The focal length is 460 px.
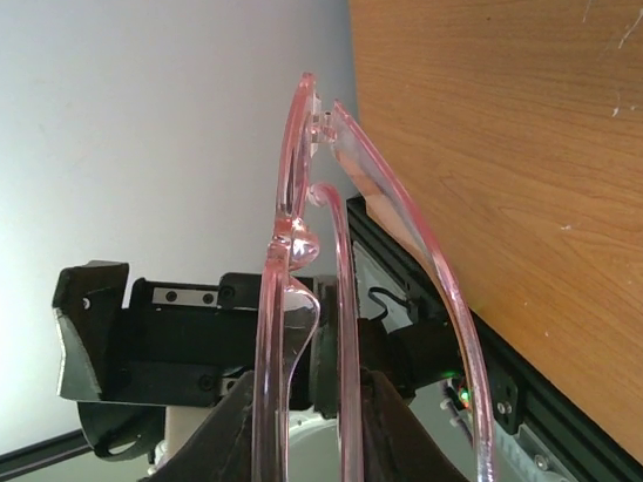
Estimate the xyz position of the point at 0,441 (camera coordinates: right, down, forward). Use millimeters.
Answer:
(-497, 311, 696)

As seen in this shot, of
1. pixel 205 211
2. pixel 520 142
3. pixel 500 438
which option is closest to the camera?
pixel 520 142

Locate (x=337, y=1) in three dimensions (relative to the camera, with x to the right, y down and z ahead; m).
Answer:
(0.020, -0.309, 0.584)

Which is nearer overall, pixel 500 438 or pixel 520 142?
pixel 520 142

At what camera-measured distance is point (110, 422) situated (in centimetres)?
26.4

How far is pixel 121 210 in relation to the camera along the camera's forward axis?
0.612 meters

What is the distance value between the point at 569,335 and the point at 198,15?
1.694ft

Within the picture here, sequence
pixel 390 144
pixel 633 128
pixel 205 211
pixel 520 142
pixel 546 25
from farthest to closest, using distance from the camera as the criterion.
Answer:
1. pixel 205 211
2. pixel 390 144
3. pixel 520 142
4. pixel 546 25
5. pixel 633 128

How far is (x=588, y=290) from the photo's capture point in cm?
30.0

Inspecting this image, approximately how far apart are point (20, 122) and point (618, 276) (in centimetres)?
61.5

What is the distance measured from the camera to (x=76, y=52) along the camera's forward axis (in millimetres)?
519

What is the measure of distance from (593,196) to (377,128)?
31.5cm

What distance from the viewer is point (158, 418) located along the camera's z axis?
276 millimetres

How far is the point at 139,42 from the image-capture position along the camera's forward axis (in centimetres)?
53.6

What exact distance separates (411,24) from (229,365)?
34.6cm

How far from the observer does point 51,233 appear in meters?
0.595

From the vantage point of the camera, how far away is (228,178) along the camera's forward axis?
0.642 meters

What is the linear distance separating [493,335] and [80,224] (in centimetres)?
52.3

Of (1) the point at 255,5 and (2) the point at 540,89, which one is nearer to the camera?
(2) the point at 540,89

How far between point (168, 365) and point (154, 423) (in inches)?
3.15

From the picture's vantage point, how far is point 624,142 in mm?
246

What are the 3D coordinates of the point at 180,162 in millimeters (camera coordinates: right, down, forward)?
(-191, -106, 611)

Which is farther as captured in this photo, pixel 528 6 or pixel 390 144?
pixel 390 144
